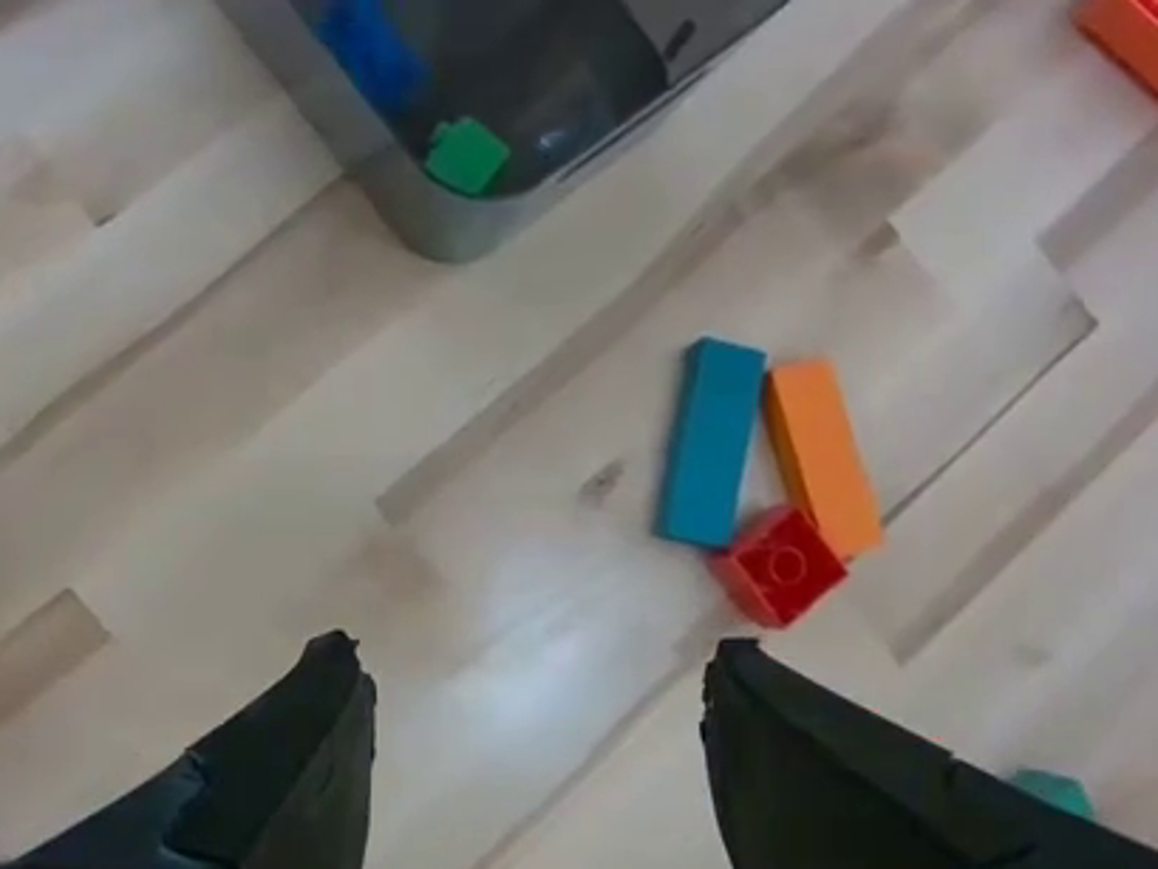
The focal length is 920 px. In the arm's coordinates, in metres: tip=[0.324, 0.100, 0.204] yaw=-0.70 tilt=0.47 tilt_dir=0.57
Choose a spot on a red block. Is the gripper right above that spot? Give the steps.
Red block: pixel (780, 567)
Going straight down, the gripper lands at: (399, 633)
Gap right in the picture: about 0.133 m
Gap up in the picture: about 0.023 m
Picture right, in the arm's axes = (cos(yaw), sin(yaw)) = (cos(-0.70), sin(-0.70)) = (0.765, -0.644)
Picture up, in the arm's axes = (-sin(yaw), cos(yaw)) = (0.644, 0.765)
Move = gap right * picture right + gap up * picture up = 0.133 * (0.765, -0.644) + 0.023 * (0.644, 0.765) = (0.117, -0.068) m
New position = tip + move = (0.324, 0.100) + (0.117, -0.068) = (0.441, 0.032) m
Distance to move = sqrt(0.117^2 + (-0.068)^2) = 0.135 m
Lined up (within 0.02 m)? 0.135 >= 0.02, so no
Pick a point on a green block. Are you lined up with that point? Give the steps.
Green block: pixel (465, 159)
Going straight down, the gripper lands at: (399, 633)
Gap right in the picture: about 0.016 m
Gap up in the picture: about 0.151 m
Picture right, in the arm's axes = (cos(yaw), sin(yaw)) = (cos(-0.70), sin(-0.70)) = (0.765, -0.644)
Picture up, in the arm's axes = (-sin(yaw), cos(yaw)) = (0.644, 0.765)
Move = gap right * picture right + gap up * picture up = 0.016 * (0.765, -0.644) + 0.151 * (0.644, 0.765) = (0.109, 0.105) m
New position = tip + move = (0.324, 0.100) + (0.109, 0.105) = (0.433, 0.205) m
Distance to move = sqrt(0.109^2 + 0.105^2) = 0.151 m
Lined up (within 0.02 m)? 0.151 >= 0.02, so no
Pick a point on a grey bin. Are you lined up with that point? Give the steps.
Grey bin: pixel (610, 69)
Going straight down, the gripper lands at: (399, 633)
Gap right in the picture: about 0.077 m
Gap up in the picture: about 0.208 m
Picture right, in the arm's axes = (cos(yaw), sin(yaw)) = (cos(-0.70), sin(-0.70)) = (0.765, -0.644)
Picture up, in the arm's axes = (-sin(yaw), cos(yaw)) = (0.644, 0.765)
Move = gap right * picture right + gap up * picture up = 0.077 * (0.765, -0.644) + 0.208 * (0.644, 0.765) = (0.193, 0.110) m
New position = tip + move = (0.324, 0.100) + (0.193, 0.110) = (0.517, 0.210) m
Distance to move = sqrt(0.193^2 + 0.110^2) = 0.222 m
Lined up (within 0.02 m)? 0.222 >= 0.02, so no
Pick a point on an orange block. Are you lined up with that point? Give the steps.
Orange block: pixel (805, 409)
Going straight down, the gripper lands at: (399, 633)
Gap right in the picture: about 0.145 m
Gap up in the picture: about 0.080 m
Picture right, in the arm's axes = (cos(yaw), sin(yaw)) = (cos(-0.70), sin(-0.70)) = (0.765, -0.644)
Picture up, in the arm's axes = (-sin(yaw), cos(yaw)) = (0.644, 0.765)
Move = gap right * picture right + gap up * picture up = 0.145 * (0.765, -0.644) + 0.080 * (0.644, 0.765) = (0.162, -0.032) m
New position = tip + move = (0.324, 0.100) + (0.162, -0.032) = (0.486, 0.068) m
Distance to move = sqrt(0.162^2 + (-0.032)^2) = 0.165 m
Lined up (within 0.02 m)? 0.165 >= 0.02, so no
